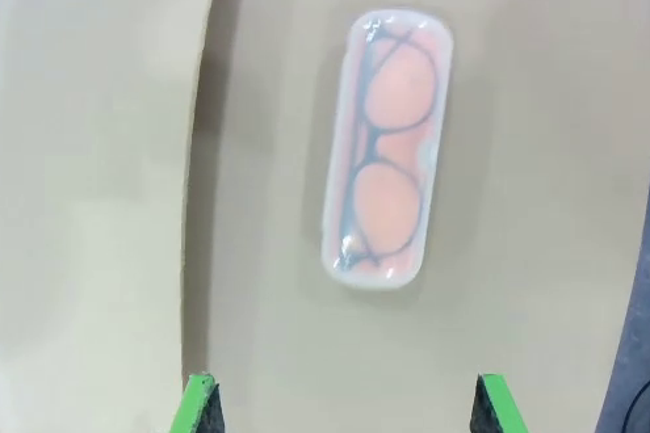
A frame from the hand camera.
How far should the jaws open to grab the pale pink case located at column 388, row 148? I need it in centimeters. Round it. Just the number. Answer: 7
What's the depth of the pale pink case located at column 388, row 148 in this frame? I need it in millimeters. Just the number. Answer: 286
